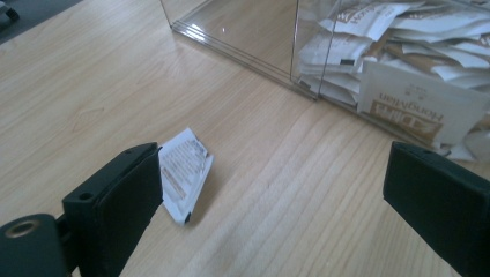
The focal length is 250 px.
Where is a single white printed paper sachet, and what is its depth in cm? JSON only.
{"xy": [183, 172], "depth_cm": 17.9}
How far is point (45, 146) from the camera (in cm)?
20.9
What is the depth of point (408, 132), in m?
0.17
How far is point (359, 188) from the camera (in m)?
0.17
